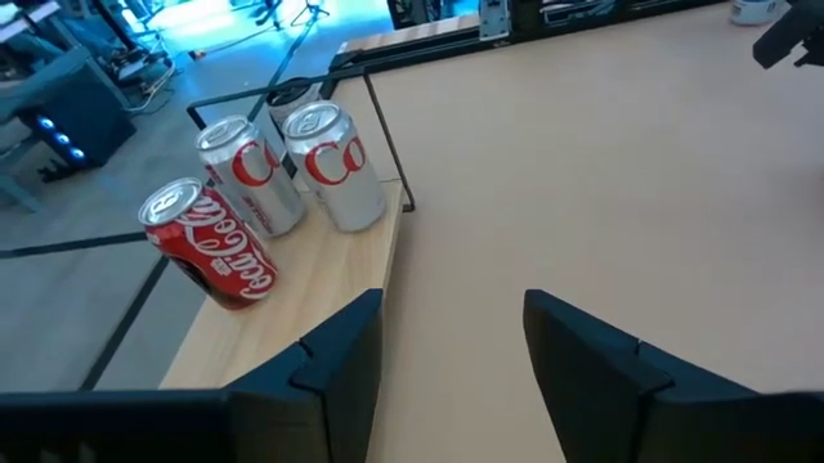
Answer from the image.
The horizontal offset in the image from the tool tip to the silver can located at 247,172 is 17.3 centimetres to the left.
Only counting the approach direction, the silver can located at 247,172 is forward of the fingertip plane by 30.0 centimetres.
